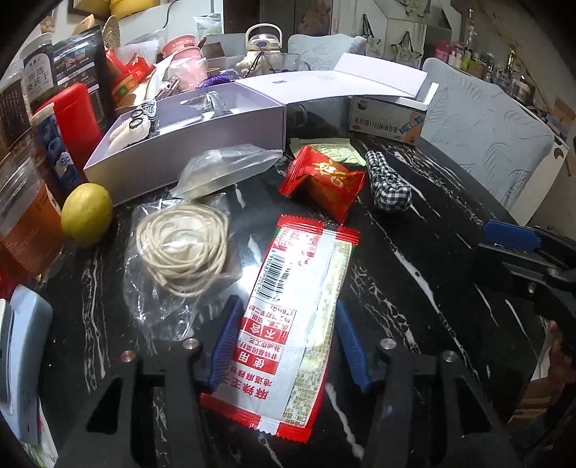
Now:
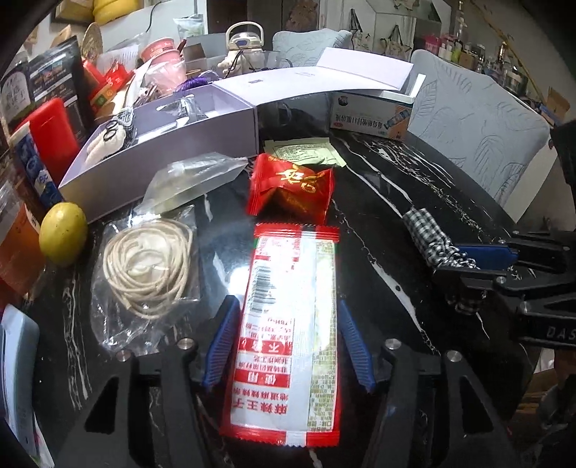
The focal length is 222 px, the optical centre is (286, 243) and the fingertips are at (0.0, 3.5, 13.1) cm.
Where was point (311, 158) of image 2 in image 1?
[335, 156]
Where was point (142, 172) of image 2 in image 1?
[167, 162]
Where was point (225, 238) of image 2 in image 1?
[259, 224]
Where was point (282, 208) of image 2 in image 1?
[312, 198]
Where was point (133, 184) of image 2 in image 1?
[158, 172]
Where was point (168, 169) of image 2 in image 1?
[205, 155]
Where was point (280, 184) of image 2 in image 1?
[314, 174]
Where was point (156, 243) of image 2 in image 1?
[192, 224]
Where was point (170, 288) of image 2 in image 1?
[209, 267]
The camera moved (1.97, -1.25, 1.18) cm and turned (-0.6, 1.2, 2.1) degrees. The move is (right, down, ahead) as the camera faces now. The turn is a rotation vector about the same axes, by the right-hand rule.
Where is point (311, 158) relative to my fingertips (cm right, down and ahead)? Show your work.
Same point in image 1: (335, 156)
Lens distortion: too large to triangulate
Estimated depth ≈ 21.7 cm
Right of the camera ≈ 2.5 cm
Down from the camera ≈ -8.8 cm
From the fingertips = (right, down, depth) - fingertips = (2.5, -8.8, 21.7) - (0.0, 3.5, 13.1) = (2.5, -12.3, 8.6) cm
Between the fingers? no
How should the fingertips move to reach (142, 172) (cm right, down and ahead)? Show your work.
Same point in image 1: (167, 162)
Lens distortion: too large to triangulate
Estimated depth ≈ 17.4 cm
Right of the camera ≈ -14.0 cm
Down from the camera ≈ -6.8 cm
From the fingertips = (right, down, depth) - fingertips = (-14.0, -6.8, 17.4) - (0.0, 3.5, 13.1) = (-14.0, -10.3, 4.3) cm
Between the fingers? no
